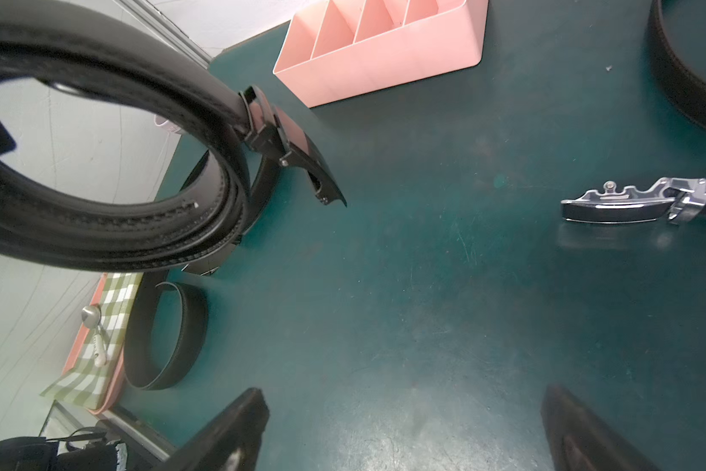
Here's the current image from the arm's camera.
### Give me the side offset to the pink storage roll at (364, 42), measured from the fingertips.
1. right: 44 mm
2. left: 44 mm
2

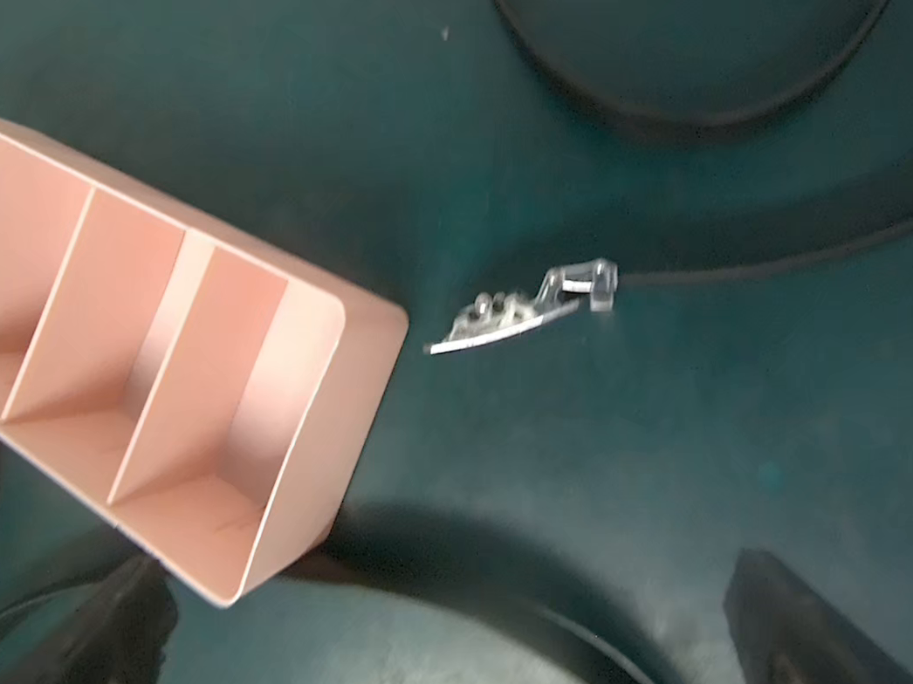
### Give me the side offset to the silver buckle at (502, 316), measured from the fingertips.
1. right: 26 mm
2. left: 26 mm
1

